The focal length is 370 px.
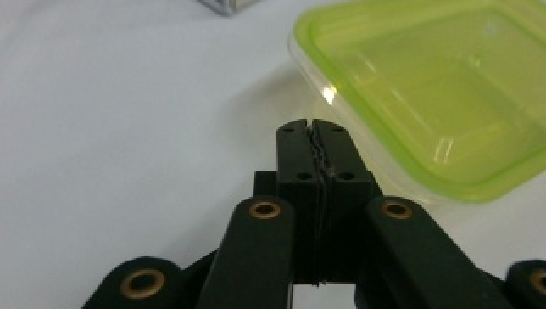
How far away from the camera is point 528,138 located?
0.650 feet

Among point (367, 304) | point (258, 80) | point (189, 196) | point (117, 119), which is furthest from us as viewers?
point (258, 80)

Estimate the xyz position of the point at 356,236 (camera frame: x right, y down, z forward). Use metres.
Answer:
(0.017, 0.017, 0.075)

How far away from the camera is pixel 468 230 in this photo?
0.168 m

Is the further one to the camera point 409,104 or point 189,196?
point 409,104

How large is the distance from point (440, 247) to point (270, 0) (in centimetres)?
23.6

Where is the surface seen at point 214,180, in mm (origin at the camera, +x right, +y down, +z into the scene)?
(-27, 12, 170)

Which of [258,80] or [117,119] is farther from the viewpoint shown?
[258,80]

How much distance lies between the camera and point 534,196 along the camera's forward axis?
18.2 centimetres

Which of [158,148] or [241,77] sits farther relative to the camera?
[241,77]

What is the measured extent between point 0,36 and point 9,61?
2.5 centimetres

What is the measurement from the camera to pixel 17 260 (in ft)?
0.464

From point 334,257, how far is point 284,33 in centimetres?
19.0

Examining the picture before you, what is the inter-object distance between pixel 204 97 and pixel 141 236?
0.081 metres

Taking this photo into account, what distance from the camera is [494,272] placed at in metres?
0.157

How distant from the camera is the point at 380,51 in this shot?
200 millimetres

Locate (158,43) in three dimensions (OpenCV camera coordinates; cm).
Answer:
(-6.9, -6.7, 22.0)

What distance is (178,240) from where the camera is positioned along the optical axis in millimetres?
152

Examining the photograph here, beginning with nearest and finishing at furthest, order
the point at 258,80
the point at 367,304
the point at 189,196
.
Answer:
the point at 367,304, the point at 189,196, the point at 258,80

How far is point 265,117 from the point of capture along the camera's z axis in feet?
0.639

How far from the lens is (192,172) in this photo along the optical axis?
17.1 centimetres

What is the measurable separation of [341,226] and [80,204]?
4.99 inches

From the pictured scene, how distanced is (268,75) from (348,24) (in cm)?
5.8
